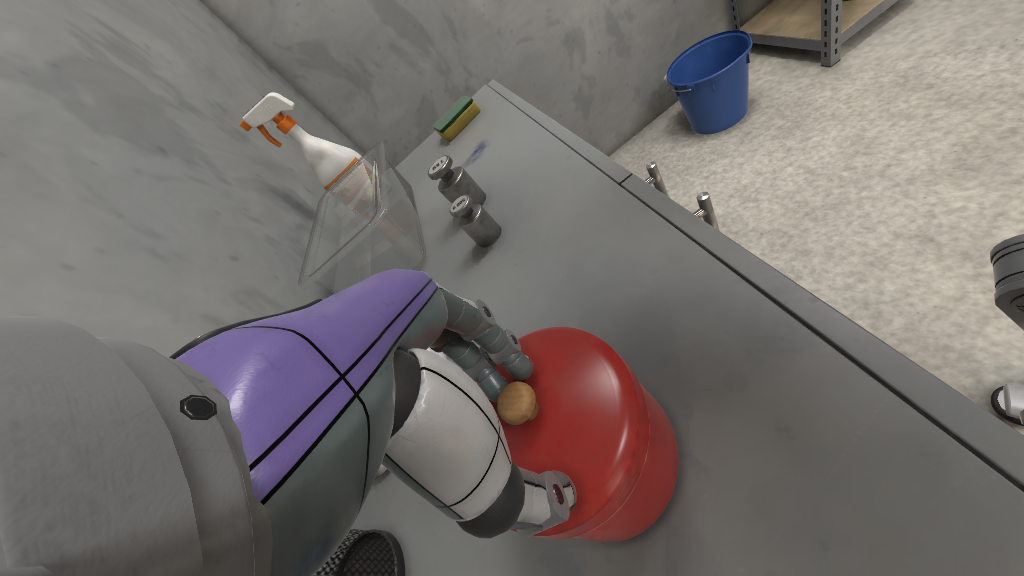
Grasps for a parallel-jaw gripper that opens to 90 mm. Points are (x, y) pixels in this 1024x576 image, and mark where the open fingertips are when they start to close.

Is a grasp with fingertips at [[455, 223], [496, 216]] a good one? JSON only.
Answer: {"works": true}

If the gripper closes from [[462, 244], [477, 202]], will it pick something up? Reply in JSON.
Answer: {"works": true}

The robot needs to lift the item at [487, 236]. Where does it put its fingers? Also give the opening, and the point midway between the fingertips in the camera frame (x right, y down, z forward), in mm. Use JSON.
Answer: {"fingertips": [[458, 237], [491, 204]], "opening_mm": 58, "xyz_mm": [-47, -84, 452]}

